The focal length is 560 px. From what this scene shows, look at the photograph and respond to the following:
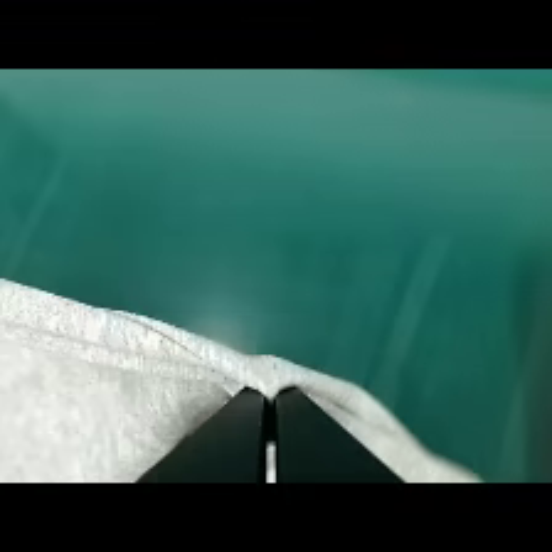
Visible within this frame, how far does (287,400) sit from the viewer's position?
14.4 cm

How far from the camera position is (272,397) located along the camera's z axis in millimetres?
149

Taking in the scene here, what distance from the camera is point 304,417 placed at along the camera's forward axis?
0.132 m

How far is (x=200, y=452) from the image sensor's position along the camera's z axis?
11.5cm

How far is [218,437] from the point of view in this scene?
0.122 metres

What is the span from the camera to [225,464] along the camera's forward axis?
0.110 m

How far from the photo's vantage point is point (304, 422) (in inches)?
5.12

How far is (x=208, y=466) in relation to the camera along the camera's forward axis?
10.9 centimetres

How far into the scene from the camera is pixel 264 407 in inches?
5.72
